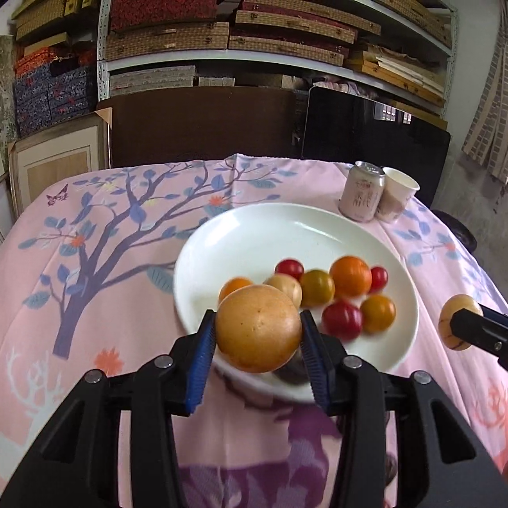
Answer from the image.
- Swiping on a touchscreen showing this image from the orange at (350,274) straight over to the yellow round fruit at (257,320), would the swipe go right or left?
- Left
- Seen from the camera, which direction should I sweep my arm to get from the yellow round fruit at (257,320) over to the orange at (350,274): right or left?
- Right
